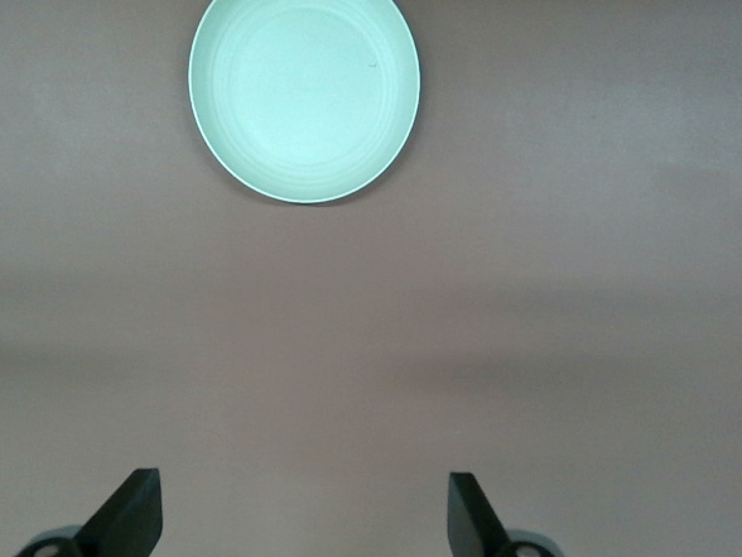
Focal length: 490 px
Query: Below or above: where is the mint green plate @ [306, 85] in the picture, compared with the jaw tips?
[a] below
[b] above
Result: b
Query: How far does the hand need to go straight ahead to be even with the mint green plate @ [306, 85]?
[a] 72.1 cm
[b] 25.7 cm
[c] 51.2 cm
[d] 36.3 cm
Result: d
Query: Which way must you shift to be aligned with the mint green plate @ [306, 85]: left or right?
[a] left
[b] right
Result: a
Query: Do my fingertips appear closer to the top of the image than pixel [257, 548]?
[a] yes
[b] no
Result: a
